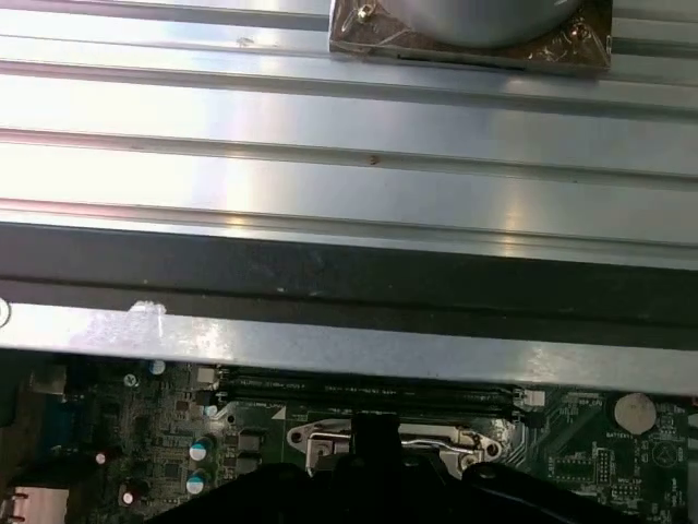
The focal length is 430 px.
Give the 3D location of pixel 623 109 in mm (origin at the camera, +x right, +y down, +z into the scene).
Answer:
(158, -90, 245)

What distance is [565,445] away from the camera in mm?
207

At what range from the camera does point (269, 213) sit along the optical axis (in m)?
0.240

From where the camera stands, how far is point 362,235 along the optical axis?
0.791 ft

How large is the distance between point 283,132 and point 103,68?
0.110 m

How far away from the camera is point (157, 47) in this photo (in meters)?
0.245

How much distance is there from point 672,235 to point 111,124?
0.320 m

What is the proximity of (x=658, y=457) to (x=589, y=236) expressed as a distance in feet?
0.378

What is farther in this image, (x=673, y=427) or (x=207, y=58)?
(x=207, y=58)

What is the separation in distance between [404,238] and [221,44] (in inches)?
6.01

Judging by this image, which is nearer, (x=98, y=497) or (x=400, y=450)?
(x=400, y=450)

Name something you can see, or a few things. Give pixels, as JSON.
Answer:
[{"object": "case wall", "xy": [349, 350]}]

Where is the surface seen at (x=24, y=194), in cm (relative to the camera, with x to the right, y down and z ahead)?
(-17.9, -4.0, 23.8)

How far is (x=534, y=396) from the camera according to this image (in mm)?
191

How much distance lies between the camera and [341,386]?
0.679 feet

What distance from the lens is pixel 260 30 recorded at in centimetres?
24.8

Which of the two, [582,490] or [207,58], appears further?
[207,58]

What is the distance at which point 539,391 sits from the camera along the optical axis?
0.191 m
